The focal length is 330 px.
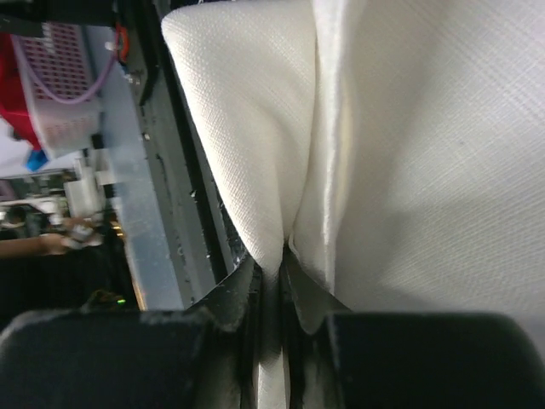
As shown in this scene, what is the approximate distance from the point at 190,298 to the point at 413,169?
10.92 inches

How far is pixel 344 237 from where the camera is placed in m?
0.120

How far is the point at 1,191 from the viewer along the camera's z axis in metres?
2.512

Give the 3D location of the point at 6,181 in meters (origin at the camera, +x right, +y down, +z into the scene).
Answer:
(-2.076, -0.202, 2.538)

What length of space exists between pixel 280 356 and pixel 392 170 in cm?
7.0

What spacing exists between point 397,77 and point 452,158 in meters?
0.027

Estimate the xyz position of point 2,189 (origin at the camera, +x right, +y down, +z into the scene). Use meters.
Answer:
(-2.090, -0.142, 2.516)

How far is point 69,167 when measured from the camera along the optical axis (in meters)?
2.484

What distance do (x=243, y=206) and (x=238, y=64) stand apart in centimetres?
4.5

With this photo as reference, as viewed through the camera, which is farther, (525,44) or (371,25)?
(371,25)

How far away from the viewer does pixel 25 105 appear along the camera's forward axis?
1.789 feet

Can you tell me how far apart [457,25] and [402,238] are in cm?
5.5

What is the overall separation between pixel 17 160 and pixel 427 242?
3065mm

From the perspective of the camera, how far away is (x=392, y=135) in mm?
95

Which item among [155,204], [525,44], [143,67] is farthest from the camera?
[155,204]

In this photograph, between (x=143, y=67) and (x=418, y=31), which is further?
(x=143, y=67)

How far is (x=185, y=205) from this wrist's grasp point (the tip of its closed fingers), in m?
0.156

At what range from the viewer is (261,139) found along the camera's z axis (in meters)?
0.109

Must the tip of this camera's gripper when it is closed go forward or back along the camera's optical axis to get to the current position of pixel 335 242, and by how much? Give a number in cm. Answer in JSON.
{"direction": "back", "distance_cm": 2.9}

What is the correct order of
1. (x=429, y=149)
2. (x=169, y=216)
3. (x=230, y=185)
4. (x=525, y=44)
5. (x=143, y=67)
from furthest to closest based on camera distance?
(x=169, y=216) → (x=143, y=67) → (x=230, y=185) → (x=429, y=149) → (x=525, y=44)

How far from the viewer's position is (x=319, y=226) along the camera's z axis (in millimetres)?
118

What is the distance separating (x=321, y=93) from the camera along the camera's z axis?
0.108 m

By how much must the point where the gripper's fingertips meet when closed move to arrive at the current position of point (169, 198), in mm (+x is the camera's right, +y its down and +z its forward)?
(-100, -29, 167)

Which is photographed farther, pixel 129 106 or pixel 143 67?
pixel 129 106

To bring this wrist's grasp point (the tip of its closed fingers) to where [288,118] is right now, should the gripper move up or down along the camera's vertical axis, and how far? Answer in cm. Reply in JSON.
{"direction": "up", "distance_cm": 4.9}

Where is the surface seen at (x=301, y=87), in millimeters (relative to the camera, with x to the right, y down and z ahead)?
(8, -39, 108)

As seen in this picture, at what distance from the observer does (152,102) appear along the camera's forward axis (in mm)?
307
